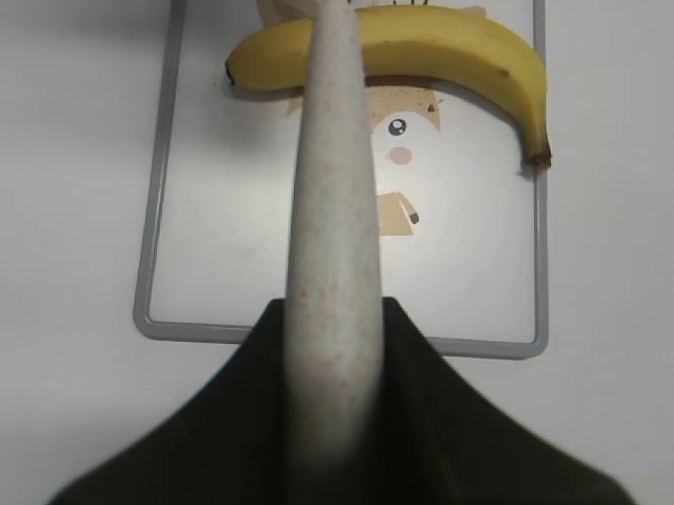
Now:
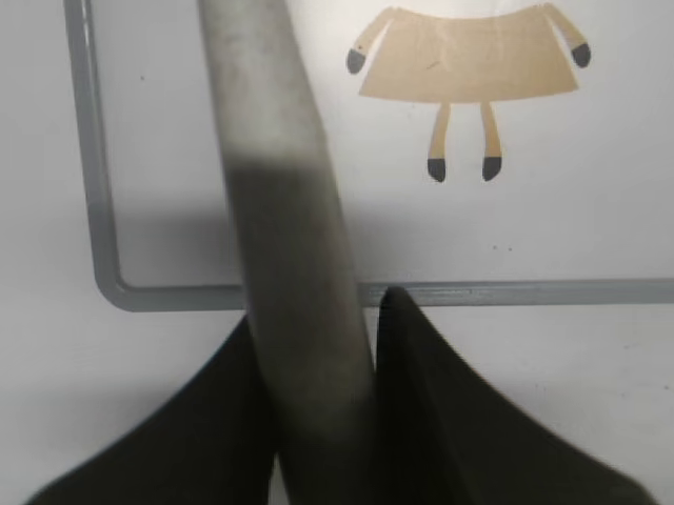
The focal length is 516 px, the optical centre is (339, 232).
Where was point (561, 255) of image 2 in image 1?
hidden
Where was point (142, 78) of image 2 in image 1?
[193, 201]
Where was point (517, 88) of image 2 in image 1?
[384, 229]
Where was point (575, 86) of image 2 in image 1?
[411, 233]
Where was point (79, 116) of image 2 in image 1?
[151, 217]
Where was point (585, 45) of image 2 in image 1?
[416, 213]
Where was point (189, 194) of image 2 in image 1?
[205, 265]
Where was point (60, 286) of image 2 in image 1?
[107, 317]
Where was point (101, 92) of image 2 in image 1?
[168, 206]
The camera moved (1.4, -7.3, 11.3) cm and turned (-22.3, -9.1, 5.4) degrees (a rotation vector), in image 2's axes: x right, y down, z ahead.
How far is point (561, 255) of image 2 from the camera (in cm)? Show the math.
In image 1: hidden, so can't triangulate
Depth ≈ 15.4 cm
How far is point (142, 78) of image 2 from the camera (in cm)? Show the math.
In image 1: (193, 201)
Lens distortion: small
Corrected for the turn = (193, 201) rotated by (22.3, 9.1, -5.4) degrees = (257, 0)
Parallax in x = 257 − 142 = 115 px
Pixels from centre = 257 − 339 = -82 px
Depth = (focal length × move right − pixels from centre × move ahead) / parallax = (516 × 1.4 − (-82) × 11.3) / 115 = (722.4 − (-926.6)) / 115 = 1649 / 115 = 14.3 cm
